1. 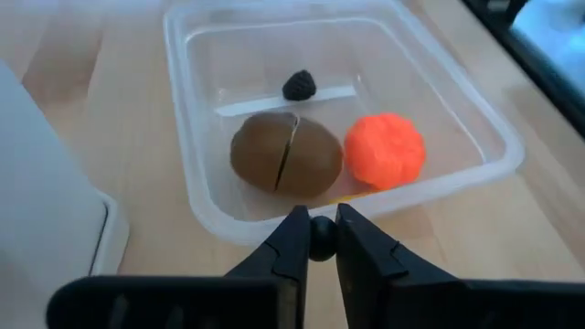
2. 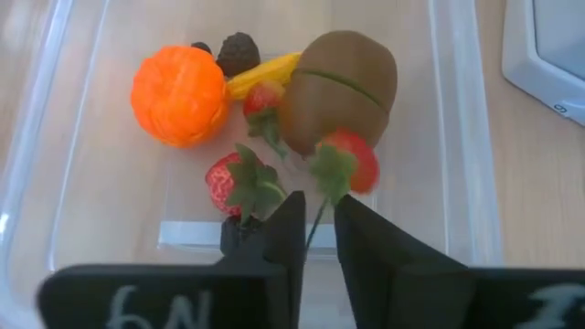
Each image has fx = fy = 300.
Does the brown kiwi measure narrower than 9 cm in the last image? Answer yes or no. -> yes
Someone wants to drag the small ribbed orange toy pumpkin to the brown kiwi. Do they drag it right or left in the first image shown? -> left
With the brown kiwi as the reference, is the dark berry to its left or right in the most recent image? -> left
